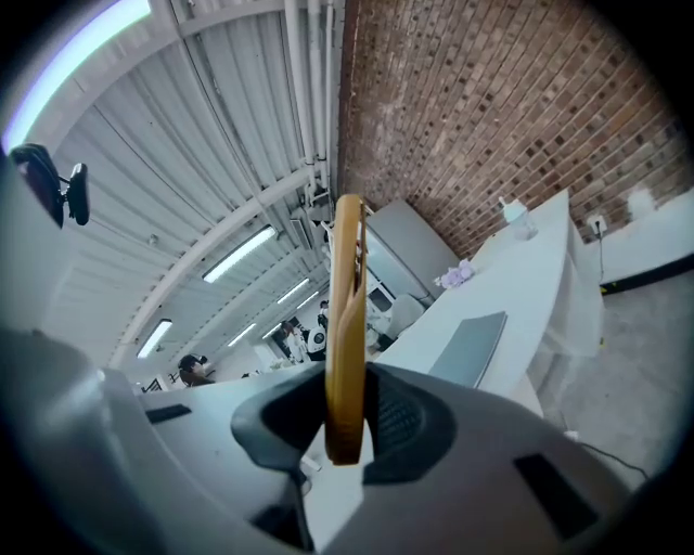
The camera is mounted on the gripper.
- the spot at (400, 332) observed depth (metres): 1.5
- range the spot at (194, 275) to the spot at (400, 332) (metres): 3.2
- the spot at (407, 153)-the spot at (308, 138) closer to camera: spot at (407, 153)
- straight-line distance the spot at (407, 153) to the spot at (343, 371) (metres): 1.7
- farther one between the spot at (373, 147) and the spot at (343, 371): spot at (373, 147)
